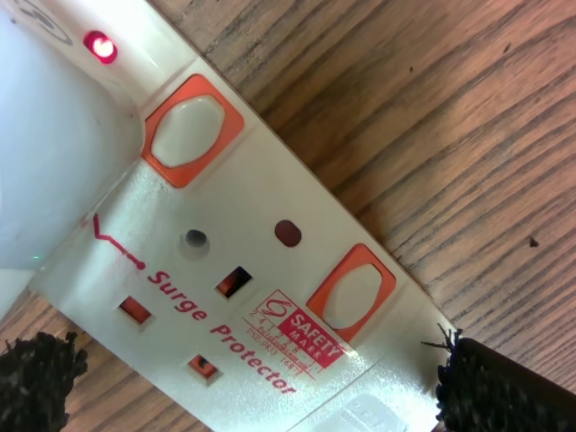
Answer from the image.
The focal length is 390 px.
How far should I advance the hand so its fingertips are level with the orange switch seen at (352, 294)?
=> around 0.6cm
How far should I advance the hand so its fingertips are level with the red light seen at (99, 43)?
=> around 1.0cm
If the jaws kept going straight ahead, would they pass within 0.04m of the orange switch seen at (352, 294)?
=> yes
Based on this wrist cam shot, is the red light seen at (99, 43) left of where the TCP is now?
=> yes
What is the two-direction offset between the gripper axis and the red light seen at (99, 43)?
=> 3.1cm to the left and 7.0cm up
